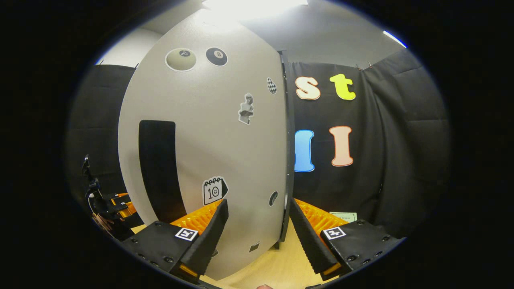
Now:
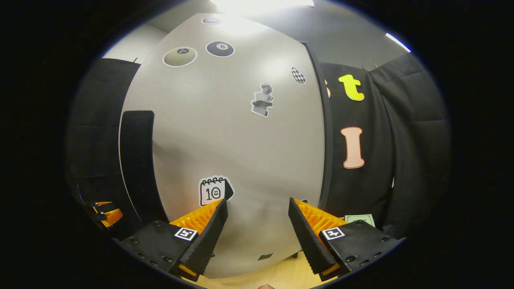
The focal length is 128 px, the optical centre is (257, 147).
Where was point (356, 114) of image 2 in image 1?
[346, 114]
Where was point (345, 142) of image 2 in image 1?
[333, 140]
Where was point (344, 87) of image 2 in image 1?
[335, 87]
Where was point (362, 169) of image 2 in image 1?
[352, 168]
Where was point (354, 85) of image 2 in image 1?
[346, 85]
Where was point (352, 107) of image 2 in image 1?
[342, 106]
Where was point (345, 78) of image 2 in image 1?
[336, 77]
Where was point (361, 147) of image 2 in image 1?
[350, 145]
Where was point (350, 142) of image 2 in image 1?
[338, 141]
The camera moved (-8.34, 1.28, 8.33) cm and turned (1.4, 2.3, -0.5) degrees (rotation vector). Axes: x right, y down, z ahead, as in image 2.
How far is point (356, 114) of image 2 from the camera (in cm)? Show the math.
Same point in image 1: (346, 114)
Lens distortion: too large to triangulate
Depth by eye ≈ 64.8 cm
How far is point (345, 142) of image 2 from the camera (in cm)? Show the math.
Same point in image 1: (333, 140)
Lens distortion: too large to triangulate
Depth by eye ≈ 66.2 cm
